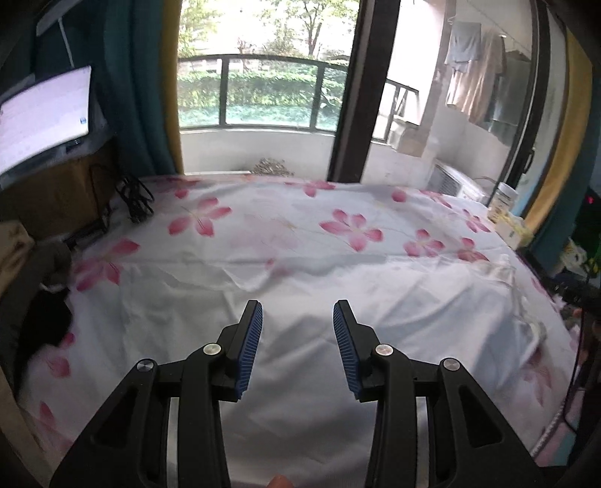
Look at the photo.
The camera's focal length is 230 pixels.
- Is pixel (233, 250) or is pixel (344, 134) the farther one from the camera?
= pixel (344, 134)
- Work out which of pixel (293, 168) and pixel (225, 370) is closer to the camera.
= pixel (225, 370)
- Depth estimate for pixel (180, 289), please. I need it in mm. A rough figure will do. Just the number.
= 227
